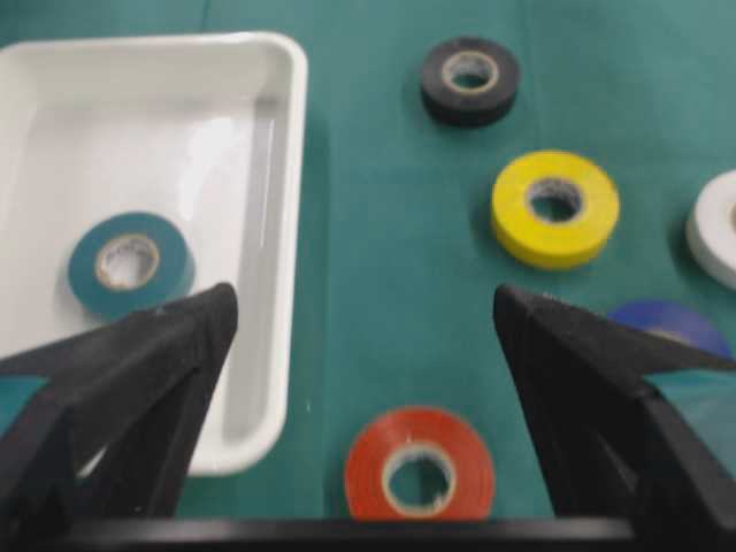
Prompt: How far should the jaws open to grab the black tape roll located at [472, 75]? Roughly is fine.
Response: about 6 cm

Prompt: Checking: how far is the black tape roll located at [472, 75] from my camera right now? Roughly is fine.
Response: about 51 cm

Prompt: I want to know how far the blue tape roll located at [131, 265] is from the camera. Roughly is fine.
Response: about 45 cm

